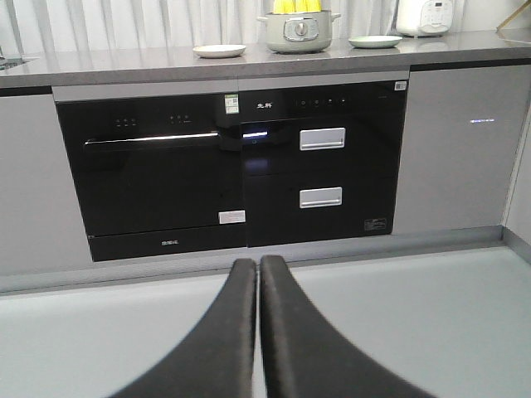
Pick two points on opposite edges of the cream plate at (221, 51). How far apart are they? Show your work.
Real size ≈ 17.7 cm
Opposite edges: (193, 51), (243, 51)
Size in the image = 243 - 193 = 50 px
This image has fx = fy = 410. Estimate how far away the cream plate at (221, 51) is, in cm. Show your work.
Depth = focal length × real size / size in the image = 410 × 17.7 / 50 = 145.1 cm
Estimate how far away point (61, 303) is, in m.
1.52
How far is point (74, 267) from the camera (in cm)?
157.8
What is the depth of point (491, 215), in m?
1.70
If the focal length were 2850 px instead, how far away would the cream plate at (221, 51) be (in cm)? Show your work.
Depth = focal length × real size / size in the image = 2850 × 17.7 / 50 = 1008.9 cm
